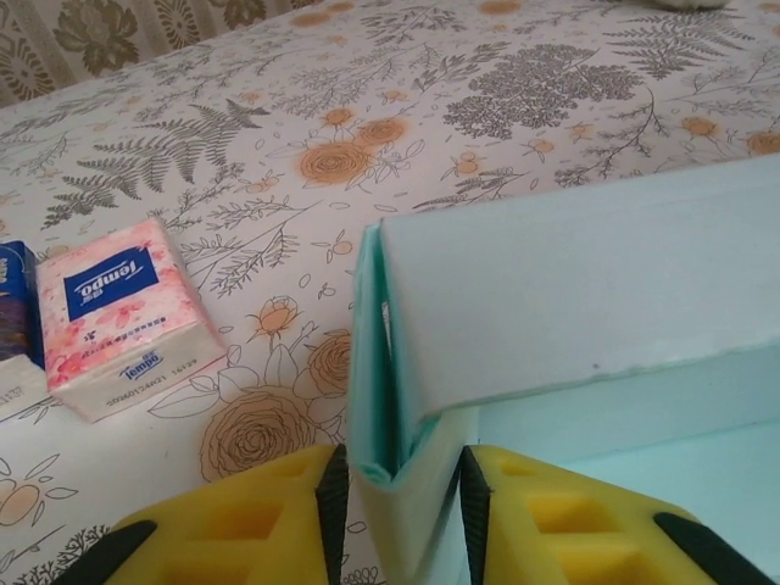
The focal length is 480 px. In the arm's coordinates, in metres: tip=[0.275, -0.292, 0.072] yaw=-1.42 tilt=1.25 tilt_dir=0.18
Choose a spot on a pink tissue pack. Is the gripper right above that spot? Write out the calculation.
Pink tissue pack: pixel (128, 329)
Spot straight below the gripper: (418, 557)
Error right in the image ~ -0.096 m
Error up in the image ~ 0.065 m
Image right, in the arm's axes = (cos(yaw), sin(yaw)) = (cos(-1.42), sin(-1.42)) = (0.150, -0.989)
Image up, in the arm's axes = (-sin(yaw), cos(yaw)) = (0.989, 0.150)
Move = error right * image right + error up * image up = -0.096 * (0.150, -0.989) + 0.065 * (0.989, 0.150) = (0.050, 0.105) m
New position = tip + move = (0.275, -0.292) + (0.050, 0.105) = (0.325, -0.187) m
Distance to move = sqrt(0.050**2 + 0.105**2) = 0.116 m
Lined up (within 0.02 m)? 0.116 >= 0.02, so no
